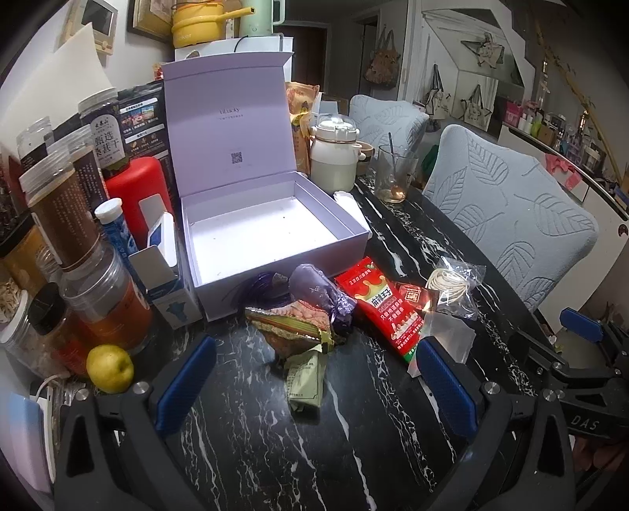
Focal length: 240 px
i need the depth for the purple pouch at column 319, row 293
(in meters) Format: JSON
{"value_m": 0.234}
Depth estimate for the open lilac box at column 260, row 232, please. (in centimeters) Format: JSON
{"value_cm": 37.9}
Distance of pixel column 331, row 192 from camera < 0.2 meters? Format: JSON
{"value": false}
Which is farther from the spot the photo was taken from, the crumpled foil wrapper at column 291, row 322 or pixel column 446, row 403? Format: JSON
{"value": "crumpled foil wrapper at column 291, row 322"}
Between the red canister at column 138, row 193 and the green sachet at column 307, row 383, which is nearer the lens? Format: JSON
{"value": "green sachet"}
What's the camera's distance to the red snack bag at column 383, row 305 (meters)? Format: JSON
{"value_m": 0.255}
